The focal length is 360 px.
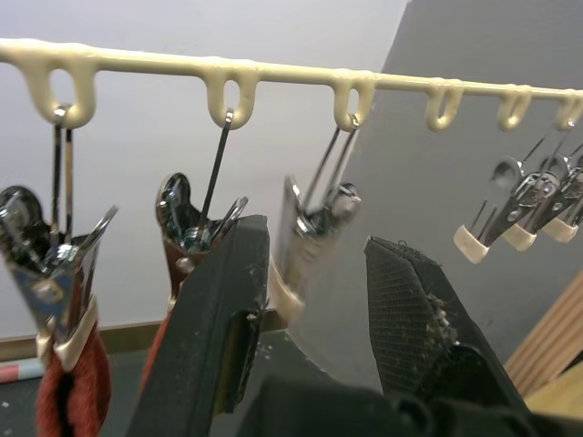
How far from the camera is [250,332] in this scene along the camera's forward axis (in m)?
0.066

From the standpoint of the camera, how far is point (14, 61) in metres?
0.082

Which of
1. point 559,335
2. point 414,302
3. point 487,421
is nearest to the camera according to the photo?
point 487,421

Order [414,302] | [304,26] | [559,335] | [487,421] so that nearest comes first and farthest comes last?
[487,421] → [414,302] → [559,335] → [304,26]

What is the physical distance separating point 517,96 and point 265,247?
0.169 meters

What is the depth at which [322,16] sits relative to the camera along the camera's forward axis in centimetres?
61.9

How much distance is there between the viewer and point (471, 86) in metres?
0.162

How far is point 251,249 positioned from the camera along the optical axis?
0.078 meters

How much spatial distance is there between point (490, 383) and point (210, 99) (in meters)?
0.097

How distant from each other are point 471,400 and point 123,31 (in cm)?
60.6

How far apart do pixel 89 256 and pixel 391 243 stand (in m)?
0.117

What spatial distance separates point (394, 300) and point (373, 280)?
16mm

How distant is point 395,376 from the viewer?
0.074m

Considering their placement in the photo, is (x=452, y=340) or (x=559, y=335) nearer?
(x=452, y=340)

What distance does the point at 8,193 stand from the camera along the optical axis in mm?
120

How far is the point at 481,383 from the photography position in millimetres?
62

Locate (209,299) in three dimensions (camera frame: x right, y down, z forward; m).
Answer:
(-0.015, 0.015, 0.066)

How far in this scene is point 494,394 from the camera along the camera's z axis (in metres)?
0.060

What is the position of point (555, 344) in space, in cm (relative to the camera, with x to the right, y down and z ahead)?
(32.0, 15.3, 42.7)

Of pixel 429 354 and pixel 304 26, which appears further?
pixel 304 26

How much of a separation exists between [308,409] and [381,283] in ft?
0.153

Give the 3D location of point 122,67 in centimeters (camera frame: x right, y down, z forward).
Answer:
(-4.6, -4.2, 9.8)

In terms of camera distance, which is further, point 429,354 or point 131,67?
point 131,67
